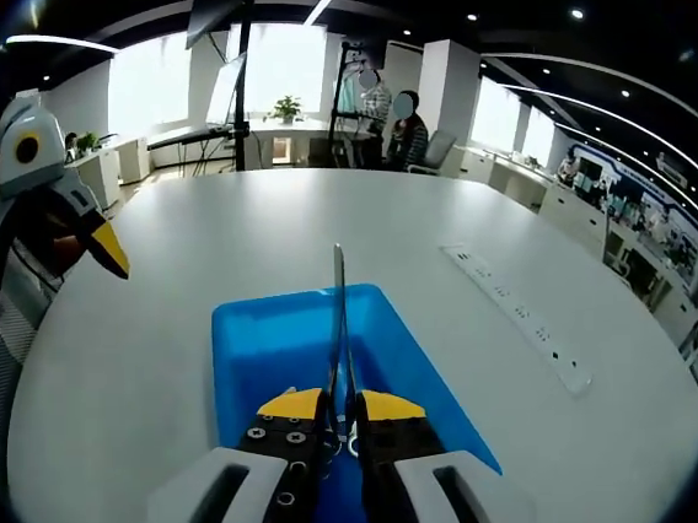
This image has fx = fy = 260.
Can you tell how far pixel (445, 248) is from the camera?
Approximately 379 mm
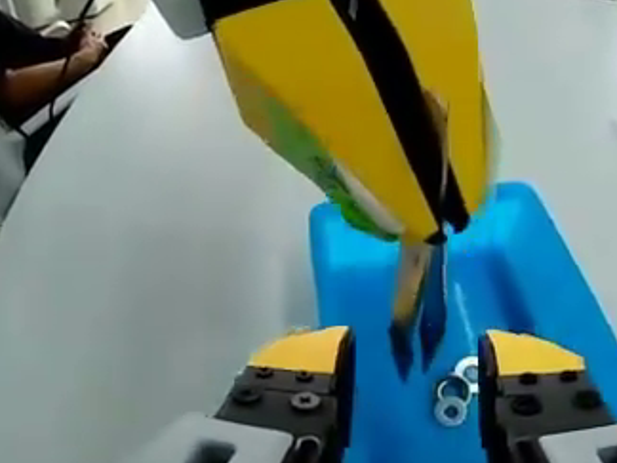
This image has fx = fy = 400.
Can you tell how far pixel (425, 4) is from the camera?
Approximately 65 mm
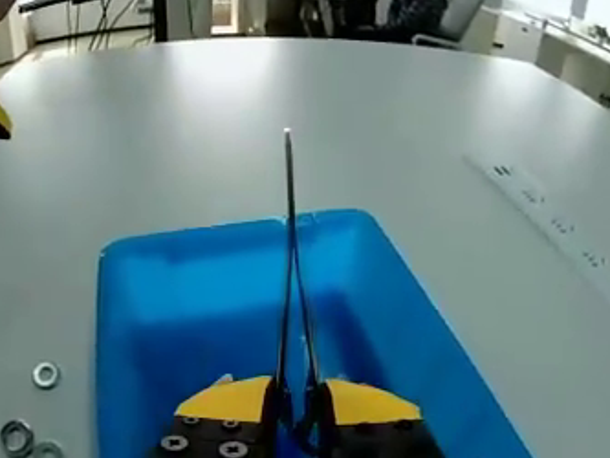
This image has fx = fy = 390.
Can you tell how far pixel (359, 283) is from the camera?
Approximately 185 mm
